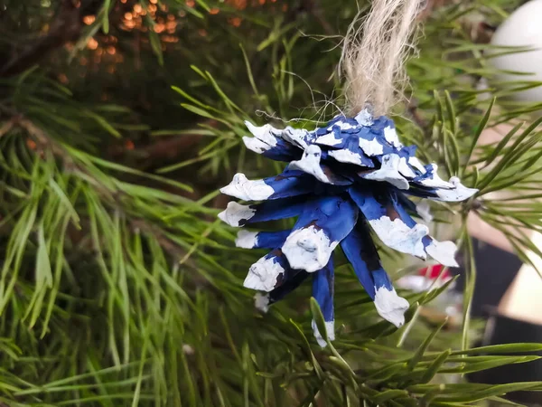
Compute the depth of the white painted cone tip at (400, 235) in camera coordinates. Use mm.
147 mm
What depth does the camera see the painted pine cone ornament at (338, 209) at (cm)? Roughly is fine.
15 cm
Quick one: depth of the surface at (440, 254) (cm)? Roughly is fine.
15 cm
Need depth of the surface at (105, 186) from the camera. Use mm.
204 mm
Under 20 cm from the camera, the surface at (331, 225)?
Yes
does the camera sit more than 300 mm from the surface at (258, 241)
No
